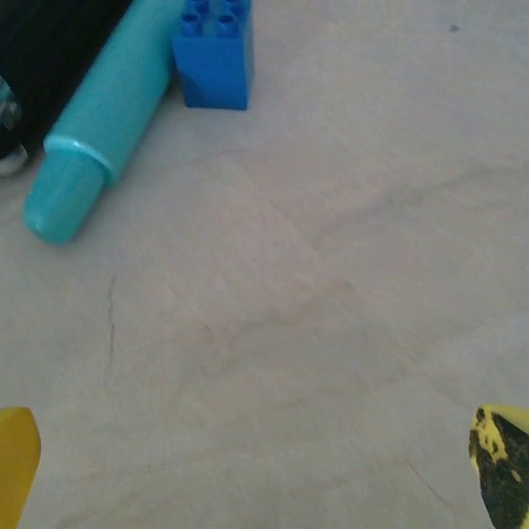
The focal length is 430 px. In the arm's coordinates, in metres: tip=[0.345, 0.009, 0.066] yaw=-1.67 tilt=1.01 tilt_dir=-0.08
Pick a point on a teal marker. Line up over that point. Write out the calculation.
Teal marker: at (108, 116)
Where the gripper would land: (258, 462)
Gap right in the image ≈ -0.060 m
Gap up in the image ≈ 0.130 m
Image right, in the arm's axes = (cos(yaw), sin(yaw)) = (cos(-1.67), sin(-1.67)) = (-0.099, -0.995)
Image up, in the arm's axes = (-sin(yaw), cos(yaw)) = (0.995, -0.099)
Move = gap right × image right + gap up × image up = -0.060 × (-0.099, -0.995) + 0.130 × (0.995, -0.099) = (0.135, 0.047) m
Target = tip + move = (0.345, 0.009) + (0.135, 0.047) = (0.480, 0.056) m
Distance to move = √(0.135² + 0.047²) = 0.143 m
Already lined up (within 0.02 m)? 0.143 ≥ 0.02, so no
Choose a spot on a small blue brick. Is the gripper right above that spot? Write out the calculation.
Small blue brick: at (216, 50)
Where the gripper would land: (258, 462)
Gap right in the image ≈ -0.014 m
Gap up in the image ≈ 0.161 m
Image right, in the arm's axes = (cos(yaw), sin(yaw)) = (cos(-1.67), sin(-1.67)) = (-0.099, -0.995)
Image up, in the arm's axes = (-sin(yaw), cos(yaw)) = (0.995, -0.099)
Move = gap right × image right + gap up × image up = -0.014 × (-0.099, -0.995) + 0.161 × (0.995, -0.099) = (0.162, -0.002) m
Target = tip + move = (0.345, 0.009) + (0.162, -0.002) = (0.507, 0.007) m
Distance to move = √(0.162² + (-0.002)²) = 0.162 m
Lined up (within 0.02 m)? 0.162 ≥ 0.02, so no
